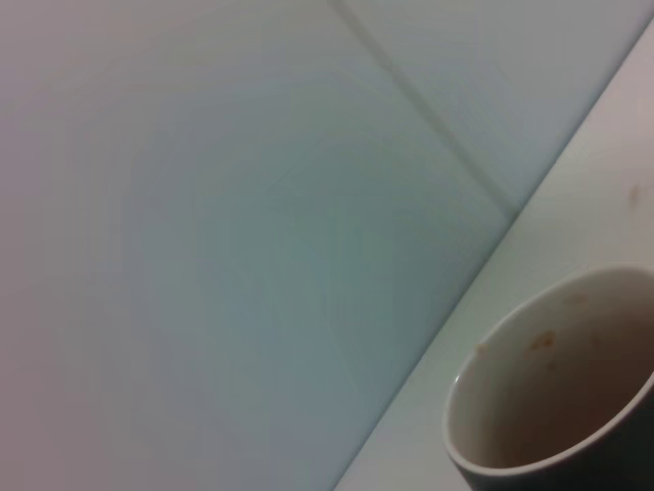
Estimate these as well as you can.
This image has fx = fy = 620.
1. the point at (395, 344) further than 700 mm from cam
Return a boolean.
False
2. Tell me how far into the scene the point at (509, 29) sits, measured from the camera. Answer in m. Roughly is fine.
I'd estimate 0.60 m.
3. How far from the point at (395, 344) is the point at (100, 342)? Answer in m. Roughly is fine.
The distance is about 0.21 m.
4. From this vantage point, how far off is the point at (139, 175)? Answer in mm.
That's 400 mm.
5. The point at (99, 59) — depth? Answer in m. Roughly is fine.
0.41 m or so.
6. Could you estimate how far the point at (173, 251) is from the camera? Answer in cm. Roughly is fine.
Close to 40 cm.
